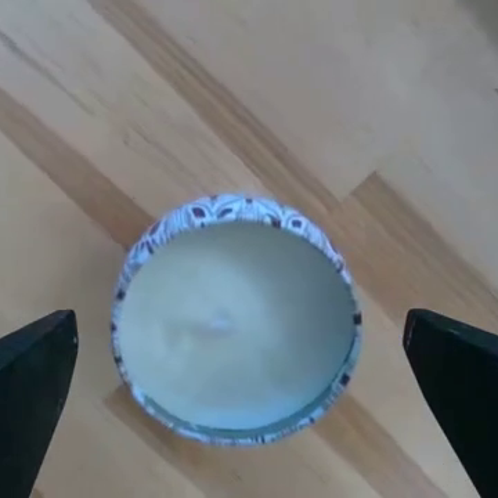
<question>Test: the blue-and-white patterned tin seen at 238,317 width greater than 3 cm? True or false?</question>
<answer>True</answer>
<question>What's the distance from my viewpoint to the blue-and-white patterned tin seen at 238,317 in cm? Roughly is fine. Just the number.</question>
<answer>11</answer>
